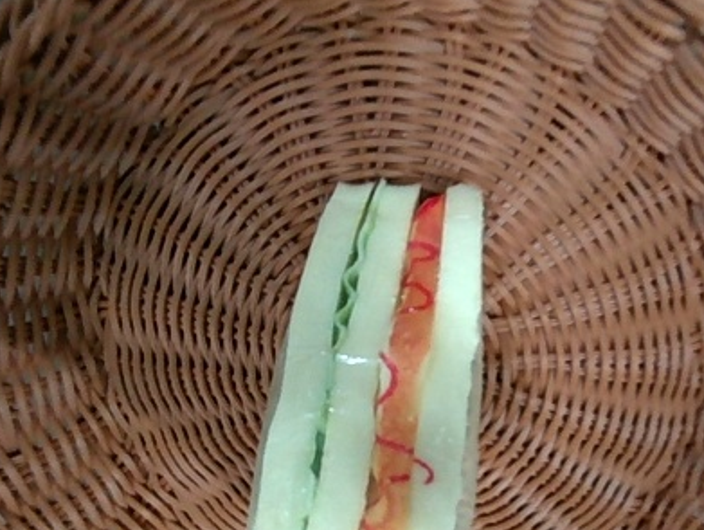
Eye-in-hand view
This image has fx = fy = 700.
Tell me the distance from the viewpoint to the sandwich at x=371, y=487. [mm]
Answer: 162 mm.
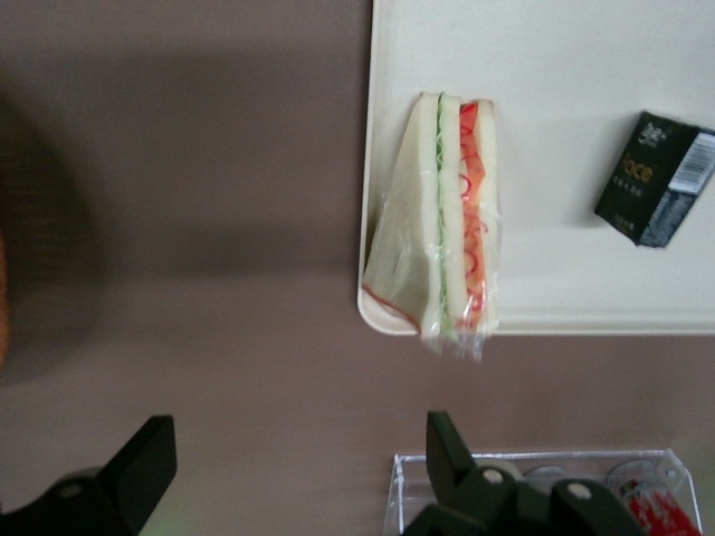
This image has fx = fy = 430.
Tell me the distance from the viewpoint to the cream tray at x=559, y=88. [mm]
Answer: 275 mm.
